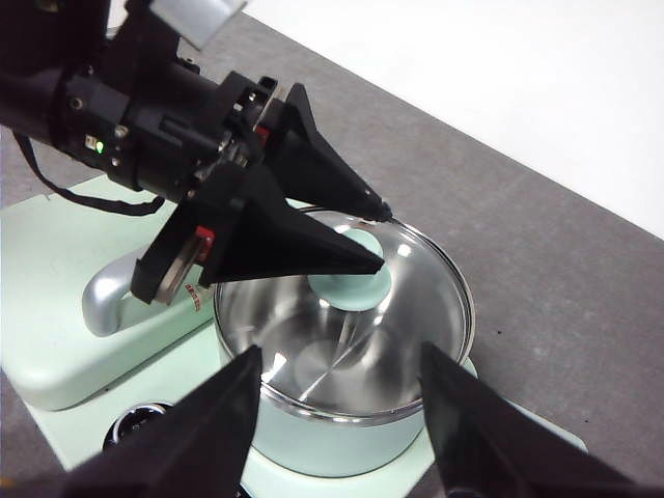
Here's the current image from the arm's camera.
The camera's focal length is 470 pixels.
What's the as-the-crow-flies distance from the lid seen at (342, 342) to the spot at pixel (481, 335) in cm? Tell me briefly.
Roughly 17.4 cm in a straight line.

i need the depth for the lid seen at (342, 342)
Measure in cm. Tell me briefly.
Roughly 34.8 cm from the viewpoint.

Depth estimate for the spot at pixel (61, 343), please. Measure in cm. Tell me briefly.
Somewhere near 29.8 cm.

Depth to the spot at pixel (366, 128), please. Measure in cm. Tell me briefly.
69.2 cm.

